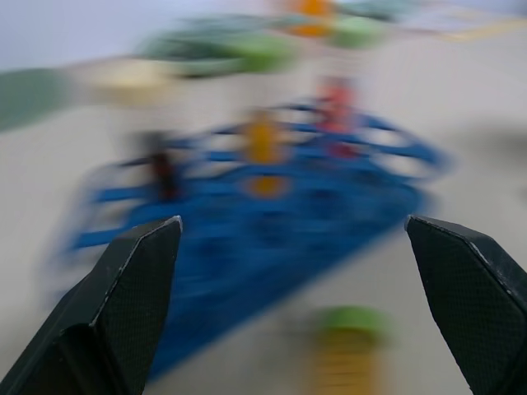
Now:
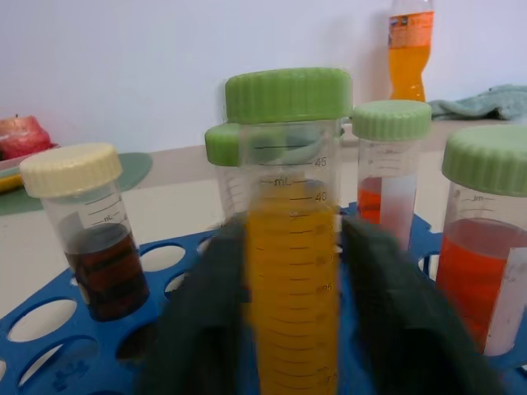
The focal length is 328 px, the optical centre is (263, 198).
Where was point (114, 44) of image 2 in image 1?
out of view
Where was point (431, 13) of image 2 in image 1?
out of view
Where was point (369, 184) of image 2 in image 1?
[335, 85]
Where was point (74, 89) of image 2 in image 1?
out of view
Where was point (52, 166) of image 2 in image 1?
[140, 86]
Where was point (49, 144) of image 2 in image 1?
out of view
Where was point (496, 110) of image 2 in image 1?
[385, 13]
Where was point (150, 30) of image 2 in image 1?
out of view
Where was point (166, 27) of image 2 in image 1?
out of view
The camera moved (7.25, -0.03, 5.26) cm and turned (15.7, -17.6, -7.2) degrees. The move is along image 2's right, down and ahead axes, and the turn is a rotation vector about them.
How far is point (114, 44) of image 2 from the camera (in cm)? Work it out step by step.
Match in image 1: out of view, so can't triangulate
Depth: about 50.4 cm
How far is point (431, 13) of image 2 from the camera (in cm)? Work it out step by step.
Match in image 1: out of view, so can't triangulate
Depth: about 46.1 cm
